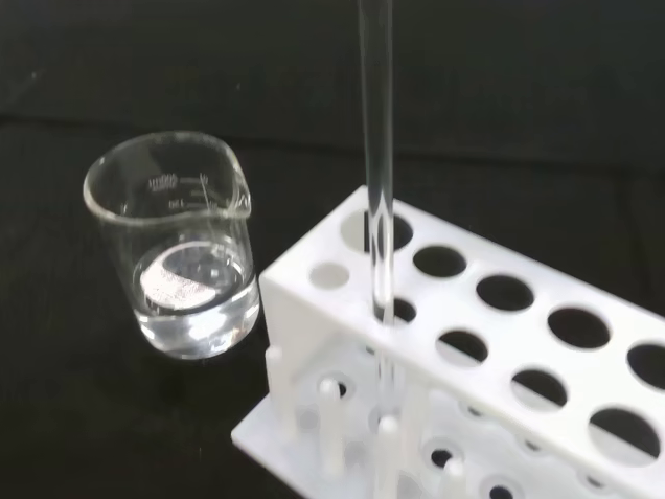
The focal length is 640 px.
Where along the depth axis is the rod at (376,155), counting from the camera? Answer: approximately 7.3 inches
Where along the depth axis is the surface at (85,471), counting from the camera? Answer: approximately 11.4 inches
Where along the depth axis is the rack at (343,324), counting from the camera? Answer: approximately 9.3 inches
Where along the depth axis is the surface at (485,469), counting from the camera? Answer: approximately 10.9 inches
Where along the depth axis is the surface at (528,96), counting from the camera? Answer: approximately 19.6 inches
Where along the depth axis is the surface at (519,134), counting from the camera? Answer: approximately 18.3 inches
